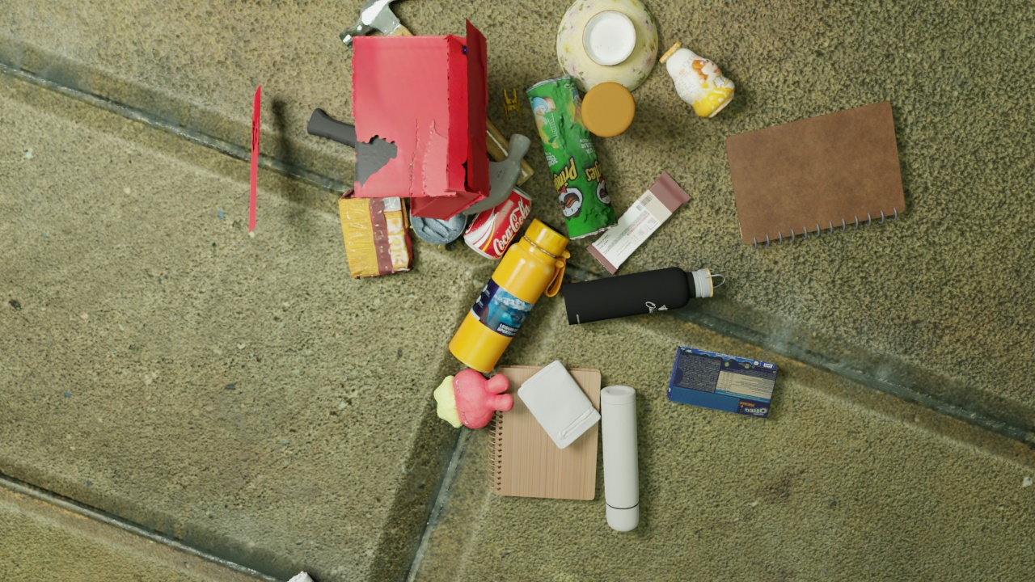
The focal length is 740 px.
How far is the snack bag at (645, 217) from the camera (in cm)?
108.4
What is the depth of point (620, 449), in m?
1.112
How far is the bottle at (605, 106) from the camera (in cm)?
98.7
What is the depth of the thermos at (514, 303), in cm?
109.4
